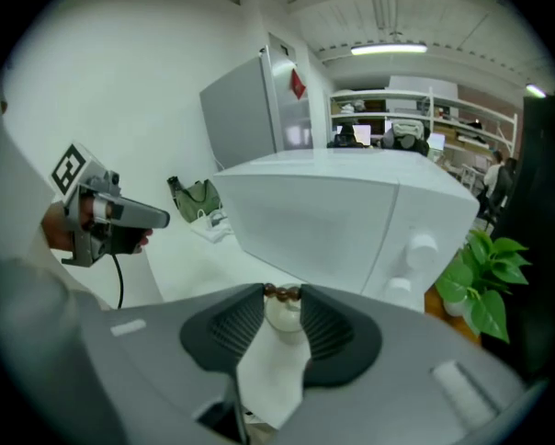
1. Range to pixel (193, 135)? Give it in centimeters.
74.8 cm from the camera.
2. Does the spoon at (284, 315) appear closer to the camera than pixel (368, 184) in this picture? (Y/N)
N
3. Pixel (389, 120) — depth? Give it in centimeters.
Looks like 159.1 cm.
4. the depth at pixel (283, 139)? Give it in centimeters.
Around 59.2 cm.
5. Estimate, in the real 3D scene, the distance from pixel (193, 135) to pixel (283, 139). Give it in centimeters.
63.0 cm or so.
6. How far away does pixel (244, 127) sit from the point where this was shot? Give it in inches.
25.3 in from the camera.
